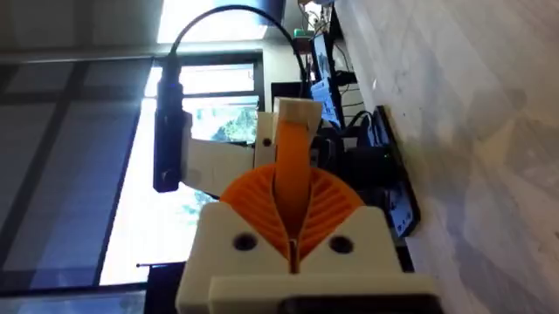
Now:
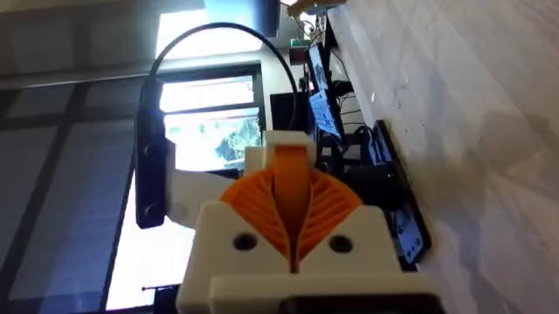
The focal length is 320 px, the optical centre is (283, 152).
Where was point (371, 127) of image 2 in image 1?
[371, 112]
